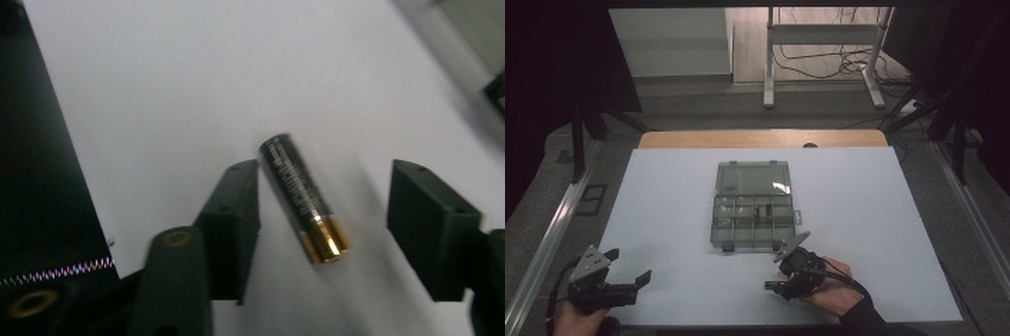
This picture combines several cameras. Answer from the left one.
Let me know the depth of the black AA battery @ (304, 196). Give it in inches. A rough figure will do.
4
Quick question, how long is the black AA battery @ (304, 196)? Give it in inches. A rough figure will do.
2
